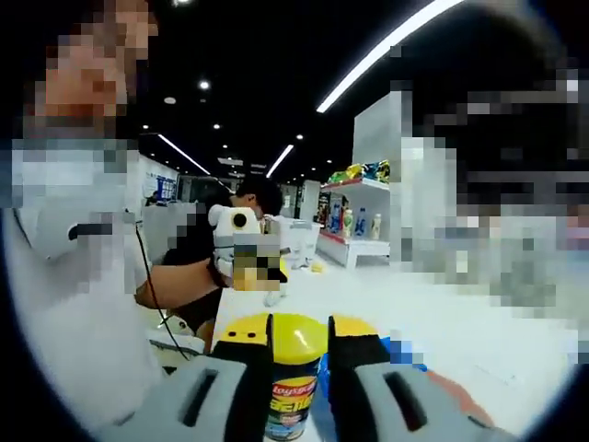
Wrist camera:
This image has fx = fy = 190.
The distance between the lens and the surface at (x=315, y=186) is 5.657 m.
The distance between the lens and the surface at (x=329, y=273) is 1.004 m.
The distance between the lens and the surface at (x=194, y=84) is 2.139 m.
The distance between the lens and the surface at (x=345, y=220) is 1.196 m.
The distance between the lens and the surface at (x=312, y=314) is 0.557 m.
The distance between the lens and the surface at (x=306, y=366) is 0.126 m.
